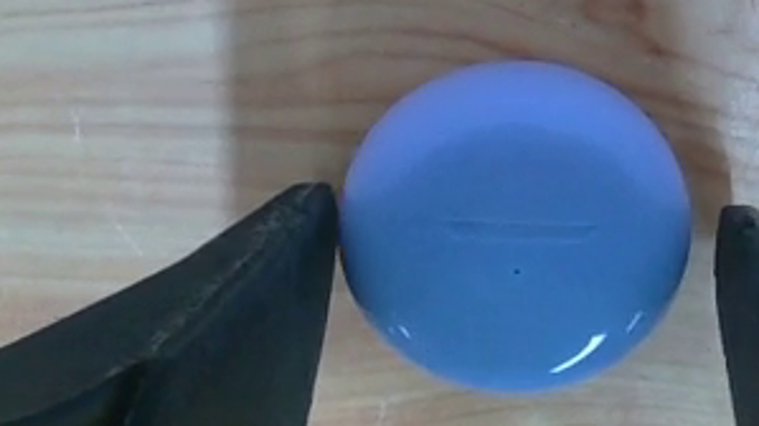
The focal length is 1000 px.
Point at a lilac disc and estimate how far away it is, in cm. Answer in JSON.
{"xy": [516, 196], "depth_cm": 13.0}
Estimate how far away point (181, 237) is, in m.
0.153
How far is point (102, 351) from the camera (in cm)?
8.7
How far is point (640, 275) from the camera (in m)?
0.133
